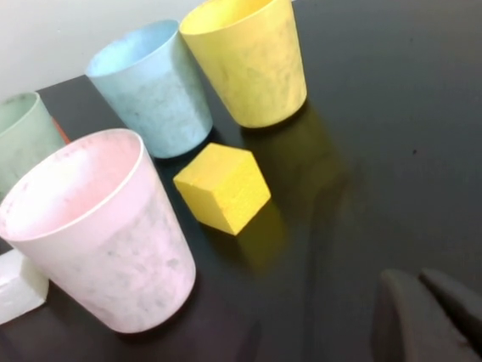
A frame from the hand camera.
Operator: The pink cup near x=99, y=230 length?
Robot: About 105 millimetres, I think.
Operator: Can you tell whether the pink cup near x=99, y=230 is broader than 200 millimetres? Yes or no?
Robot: No.
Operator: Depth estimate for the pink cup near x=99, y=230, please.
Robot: 213 millimetres or so.
